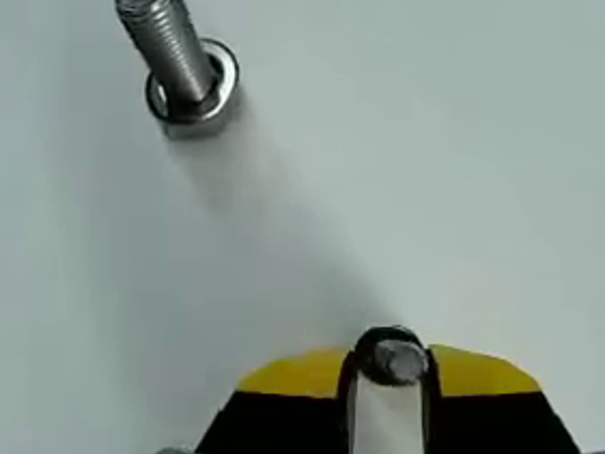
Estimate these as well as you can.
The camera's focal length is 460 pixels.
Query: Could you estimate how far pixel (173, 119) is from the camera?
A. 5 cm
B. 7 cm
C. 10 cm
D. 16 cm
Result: D
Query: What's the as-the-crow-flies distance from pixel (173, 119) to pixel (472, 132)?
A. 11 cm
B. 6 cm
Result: A
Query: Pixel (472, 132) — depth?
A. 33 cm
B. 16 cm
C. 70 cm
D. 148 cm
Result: B
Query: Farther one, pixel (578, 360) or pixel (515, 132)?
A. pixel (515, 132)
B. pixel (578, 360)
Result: A
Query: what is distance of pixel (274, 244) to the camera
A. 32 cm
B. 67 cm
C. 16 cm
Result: C
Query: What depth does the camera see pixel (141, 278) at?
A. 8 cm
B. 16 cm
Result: B
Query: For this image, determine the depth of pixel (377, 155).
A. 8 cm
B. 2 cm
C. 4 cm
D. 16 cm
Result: D
